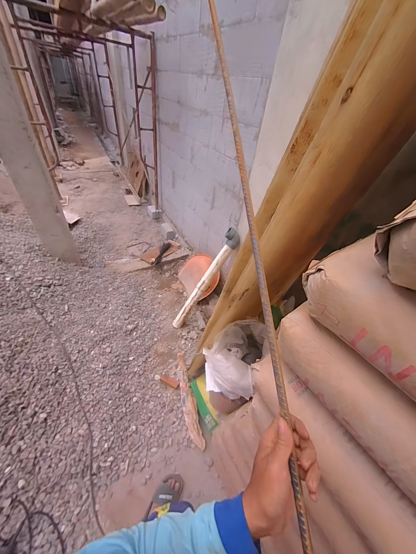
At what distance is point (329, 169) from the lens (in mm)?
370

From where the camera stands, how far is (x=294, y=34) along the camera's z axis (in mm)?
820

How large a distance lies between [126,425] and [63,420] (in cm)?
32.2

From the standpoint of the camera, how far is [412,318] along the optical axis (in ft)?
0.807

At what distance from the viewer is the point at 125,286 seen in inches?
80.20

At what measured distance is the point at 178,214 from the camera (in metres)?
2.697

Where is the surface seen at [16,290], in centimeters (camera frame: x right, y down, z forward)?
(-129.0, 9.0, 143.0)

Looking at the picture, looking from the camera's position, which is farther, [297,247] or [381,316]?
[297,247]

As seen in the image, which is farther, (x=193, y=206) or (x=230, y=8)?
(x=193, y=206)

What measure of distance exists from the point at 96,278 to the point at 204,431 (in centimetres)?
148.3

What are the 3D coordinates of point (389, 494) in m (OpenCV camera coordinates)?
(0.281, 0.338, 0.330)

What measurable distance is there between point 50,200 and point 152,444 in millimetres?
1765

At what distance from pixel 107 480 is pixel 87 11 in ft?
9.713

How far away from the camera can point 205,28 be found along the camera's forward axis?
1.338 meters

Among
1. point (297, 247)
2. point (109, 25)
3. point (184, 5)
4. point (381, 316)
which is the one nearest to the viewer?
point (381, 316)

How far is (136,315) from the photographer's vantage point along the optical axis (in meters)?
1.767

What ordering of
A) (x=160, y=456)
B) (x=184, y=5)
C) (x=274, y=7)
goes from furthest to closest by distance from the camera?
(x=184, y=5), (x=160, y=456), (x=274, y=7)

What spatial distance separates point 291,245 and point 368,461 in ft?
1.521

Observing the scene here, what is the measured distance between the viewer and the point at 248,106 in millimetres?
1186

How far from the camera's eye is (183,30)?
59.62 inches

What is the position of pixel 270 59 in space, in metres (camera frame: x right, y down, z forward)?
(0.291, -1.017, 0.992)

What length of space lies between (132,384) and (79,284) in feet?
3.041

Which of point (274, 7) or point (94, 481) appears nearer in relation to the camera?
point (274, 7)
